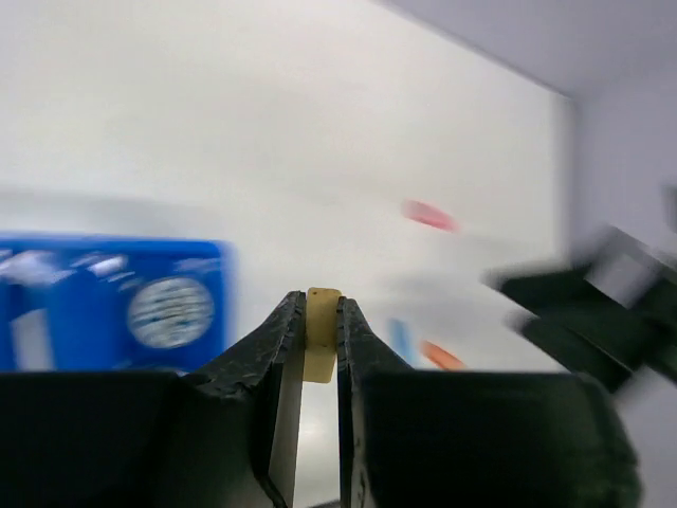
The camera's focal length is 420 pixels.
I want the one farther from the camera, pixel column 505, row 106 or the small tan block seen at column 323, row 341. Pixel column 505, row 106 is further away.
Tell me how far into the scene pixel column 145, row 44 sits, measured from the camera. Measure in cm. It's roughly 41.9 cm from the lens.
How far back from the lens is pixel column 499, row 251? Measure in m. It's 0.677 m away.
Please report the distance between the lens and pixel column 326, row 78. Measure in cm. I'd estimate 52.2 cm.
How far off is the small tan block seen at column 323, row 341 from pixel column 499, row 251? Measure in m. Straight line: 0.598 m.
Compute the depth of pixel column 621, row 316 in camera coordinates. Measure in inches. 11.4 in or so.
